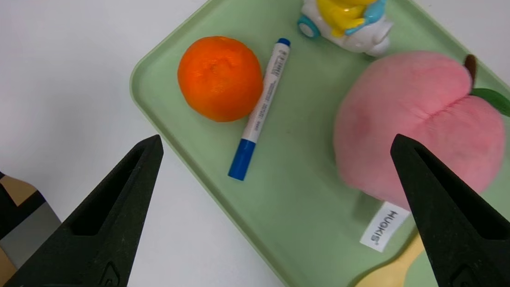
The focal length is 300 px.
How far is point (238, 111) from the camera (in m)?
0.254
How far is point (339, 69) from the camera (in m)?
0.296
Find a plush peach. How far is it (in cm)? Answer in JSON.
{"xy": [418, 127], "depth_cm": 20.3}
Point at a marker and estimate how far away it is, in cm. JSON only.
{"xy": [261, 110], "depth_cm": 28.5}
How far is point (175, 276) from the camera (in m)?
0.292
